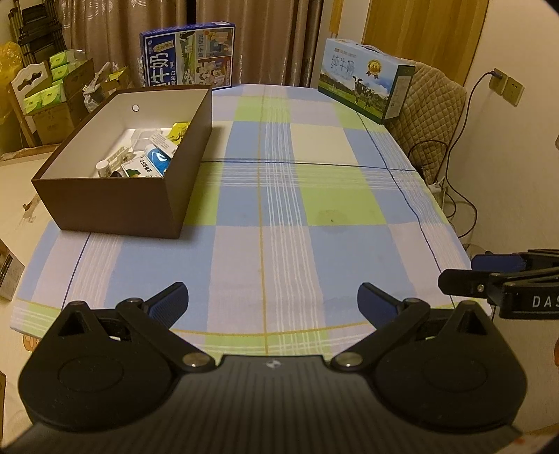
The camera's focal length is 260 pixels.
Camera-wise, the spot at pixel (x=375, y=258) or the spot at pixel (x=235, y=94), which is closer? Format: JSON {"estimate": "spot at pixel (x=375, y=258)"}
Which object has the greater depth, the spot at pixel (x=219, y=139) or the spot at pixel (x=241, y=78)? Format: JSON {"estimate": "spot at pixel (x=241, y=78)"}
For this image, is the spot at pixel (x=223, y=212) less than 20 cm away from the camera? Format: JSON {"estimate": false}
